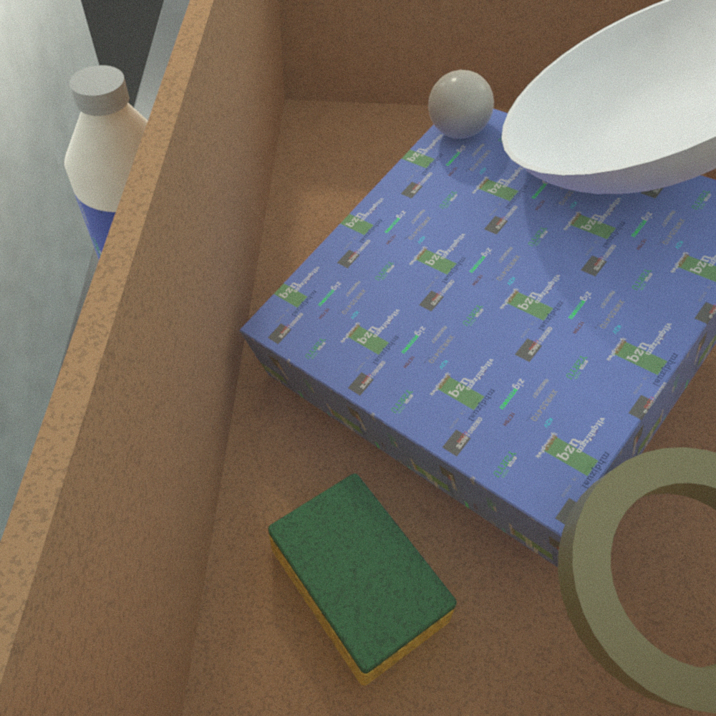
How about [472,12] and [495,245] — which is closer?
[495,245]

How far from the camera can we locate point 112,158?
426mm

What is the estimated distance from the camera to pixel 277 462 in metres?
0.456

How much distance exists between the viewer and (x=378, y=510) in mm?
405

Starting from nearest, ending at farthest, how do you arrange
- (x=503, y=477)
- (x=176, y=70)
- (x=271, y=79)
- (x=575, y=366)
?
(x=176, y=70) < (x=503, y=477) < (x=575, y=366) < (x=271, y=79)

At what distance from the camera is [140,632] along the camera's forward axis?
289mm

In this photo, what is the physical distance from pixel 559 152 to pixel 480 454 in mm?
207

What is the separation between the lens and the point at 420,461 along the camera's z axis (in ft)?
1.320

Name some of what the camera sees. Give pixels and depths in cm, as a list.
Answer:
- ball [460, 104]: 46.0 cm

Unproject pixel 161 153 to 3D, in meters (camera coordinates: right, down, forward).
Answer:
(-0.080, -0.083, 0.295)

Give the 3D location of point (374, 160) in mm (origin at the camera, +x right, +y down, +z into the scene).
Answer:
(15, -173, 637)

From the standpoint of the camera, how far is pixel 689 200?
0.421m

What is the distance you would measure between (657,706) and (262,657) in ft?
0.677

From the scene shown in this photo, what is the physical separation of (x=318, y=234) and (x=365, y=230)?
116 mm

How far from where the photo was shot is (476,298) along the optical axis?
1.380 feet

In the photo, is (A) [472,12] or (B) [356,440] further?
(A) [472,12]

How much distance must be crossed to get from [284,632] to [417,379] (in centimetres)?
15.4

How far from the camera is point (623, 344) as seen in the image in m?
0.382
